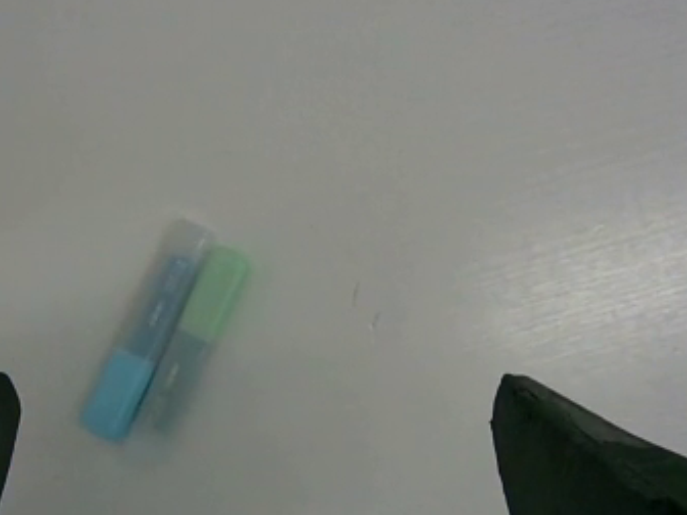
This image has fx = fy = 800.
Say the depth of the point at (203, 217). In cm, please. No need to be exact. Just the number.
41
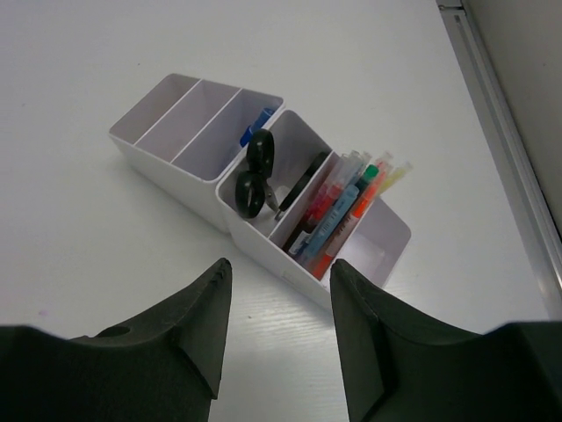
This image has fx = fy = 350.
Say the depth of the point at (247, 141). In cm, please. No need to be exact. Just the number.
30
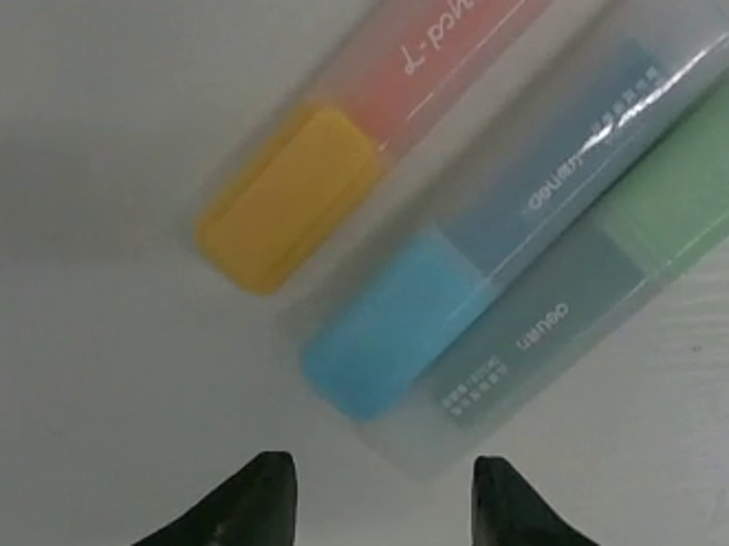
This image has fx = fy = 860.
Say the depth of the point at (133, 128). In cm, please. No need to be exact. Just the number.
20
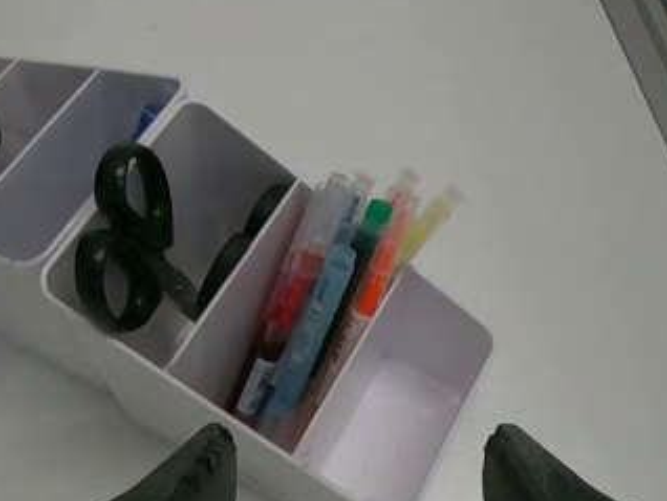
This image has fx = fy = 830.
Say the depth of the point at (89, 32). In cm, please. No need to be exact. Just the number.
51
